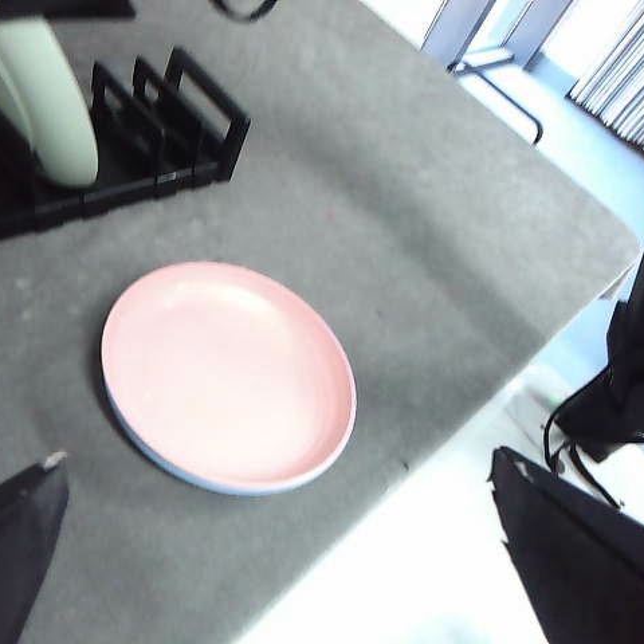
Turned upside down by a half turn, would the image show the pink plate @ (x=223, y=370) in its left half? no
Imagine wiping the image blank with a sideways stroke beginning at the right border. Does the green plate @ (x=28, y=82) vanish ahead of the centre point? no
